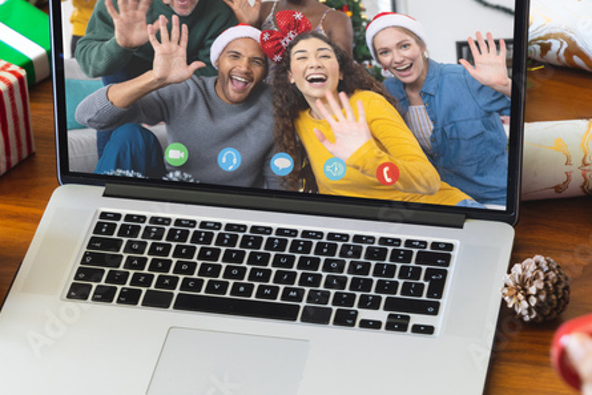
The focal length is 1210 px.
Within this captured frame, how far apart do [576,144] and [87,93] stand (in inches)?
19.2

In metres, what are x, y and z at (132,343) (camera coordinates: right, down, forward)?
(-0.15, 0.13, 1.07)

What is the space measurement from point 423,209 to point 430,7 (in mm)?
195

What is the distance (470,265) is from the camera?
3.76ft

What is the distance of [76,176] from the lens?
4.04ft

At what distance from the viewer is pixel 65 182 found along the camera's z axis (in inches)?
48.7

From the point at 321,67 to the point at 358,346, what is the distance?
0.92ft

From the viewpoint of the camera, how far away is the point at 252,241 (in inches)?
46.2

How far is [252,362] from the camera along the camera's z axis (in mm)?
1059

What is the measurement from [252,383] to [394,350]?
0.13m

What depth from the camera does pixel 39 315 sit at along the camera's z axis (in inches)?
43.2

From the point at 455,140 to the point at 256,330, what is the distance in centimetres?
27

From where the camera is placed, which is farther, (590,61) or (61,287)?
(590,61)

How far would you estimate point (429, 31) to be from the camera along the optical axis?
1.15 metres

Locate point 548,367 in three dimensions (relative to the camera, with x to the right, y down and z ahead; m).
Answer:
(0.22, 0.15, 1.05)

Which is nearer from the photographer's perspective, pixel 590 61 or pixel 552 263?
pixel 552 263

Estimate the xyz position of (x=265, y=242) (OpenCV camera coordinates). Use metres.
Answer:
(-0.03, 0.04, 1.17)

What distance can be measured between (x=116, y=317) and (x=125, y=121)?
219 mm

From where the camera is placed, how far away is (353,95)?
1177 mm

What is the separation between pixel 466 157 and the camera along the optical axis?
1.18 metres
